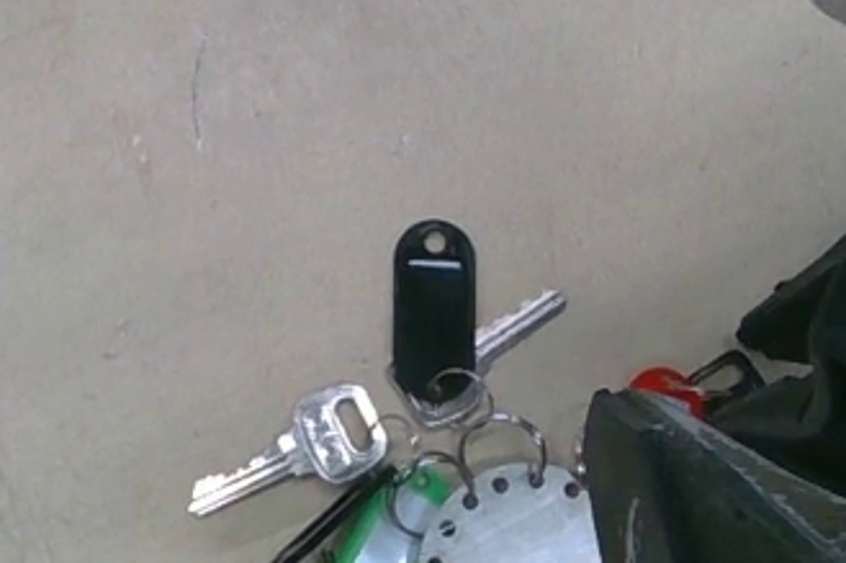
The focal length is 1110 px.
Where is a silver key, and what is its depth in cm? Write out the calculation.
Location: (317, 451)
Edge pixels: (188, 508), (376, 414)
Size in the image = sqrt((376 - 188)**2 + (508 - 414)**2) = 210 px
Actual size ~ 5.4 cm
Distance = focal length * actual size / size in the image = 1110 * 5.4 / 210 = 28.5 cm
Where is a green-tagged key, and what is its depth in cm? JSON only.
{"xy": [379, 554], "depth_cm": 28.0}
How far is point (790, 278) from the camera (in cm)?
31.1
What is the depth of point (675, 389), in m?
0.299
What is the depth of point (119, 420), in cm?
28.6
